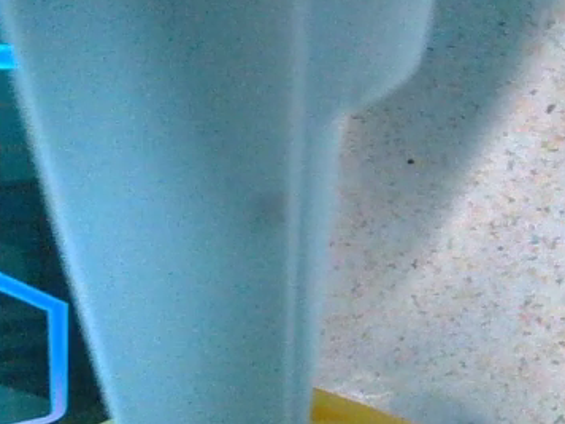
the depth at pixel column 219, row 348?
~46 millimeters

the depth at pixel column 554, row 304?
~239 millimeters

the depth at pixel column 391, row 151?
~317 millimeters

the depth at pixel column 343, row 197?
~364 millimeters

